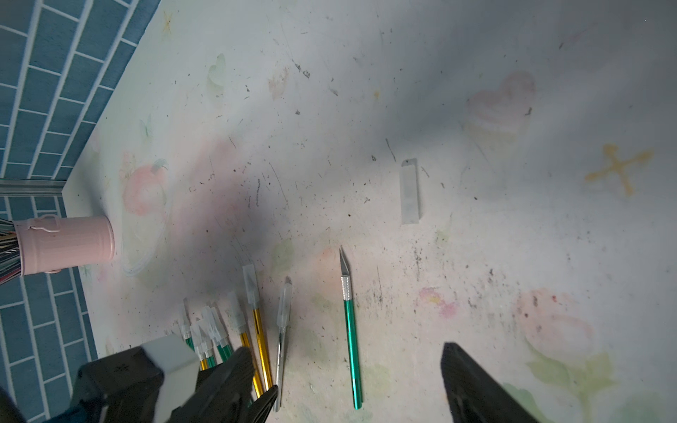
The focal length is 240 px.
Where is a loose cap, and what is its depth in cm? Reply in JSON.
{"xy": [410, 194], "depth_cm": 18.0}
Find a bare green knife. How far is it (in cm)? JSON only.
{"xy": [350, 329], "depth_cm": 21.6}
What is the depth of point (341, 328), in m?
0.228
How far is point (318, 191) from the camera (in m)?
0.227
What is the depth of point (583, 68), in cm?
13.3
